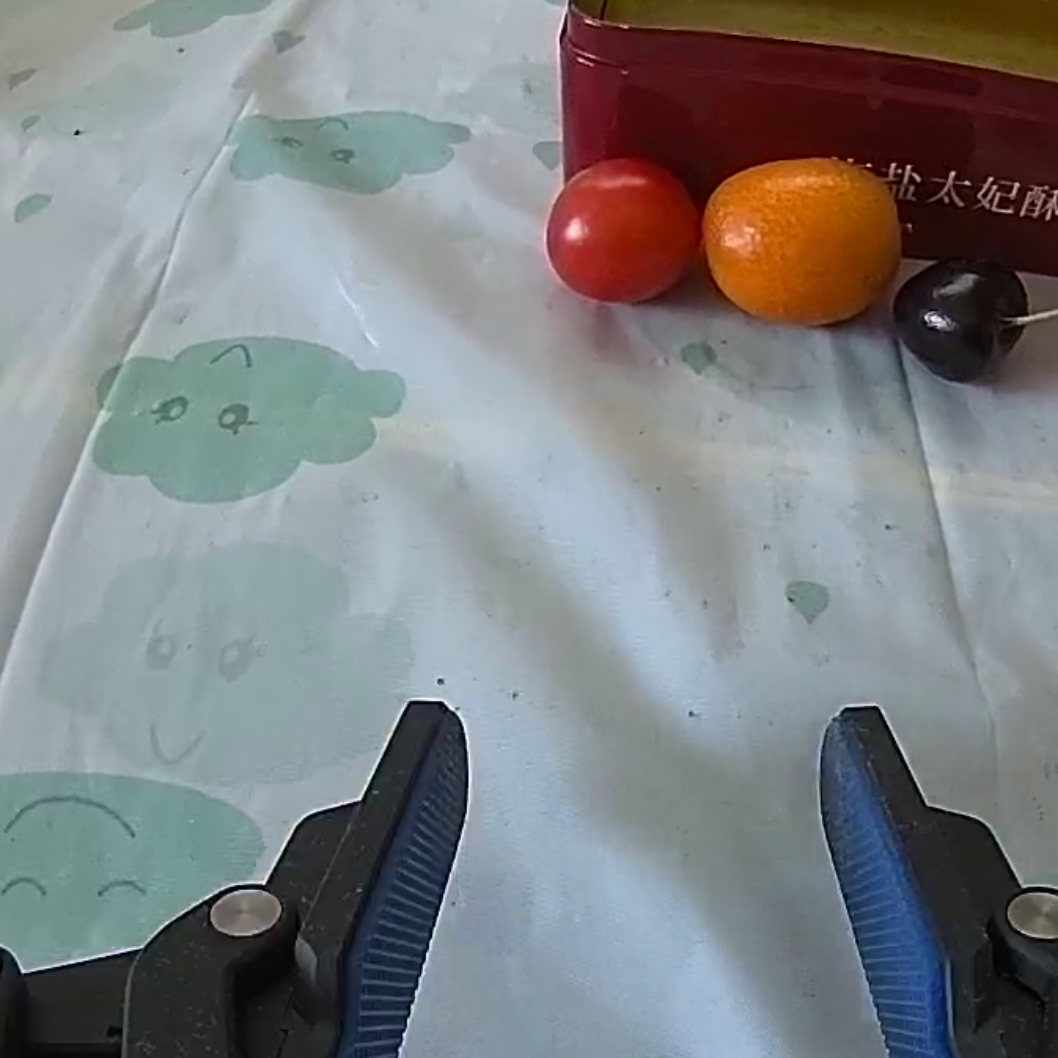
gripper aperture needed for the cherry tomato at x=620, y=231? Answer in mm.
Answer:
31 mm
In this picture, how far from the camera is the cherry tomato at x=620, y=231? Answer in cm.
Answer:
18.6 cm
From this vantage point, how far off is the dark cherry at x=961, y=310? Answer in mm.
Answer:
179 mm
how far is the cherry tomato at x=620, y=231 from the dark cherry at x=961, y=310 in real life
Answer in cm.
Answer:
6.9 cm
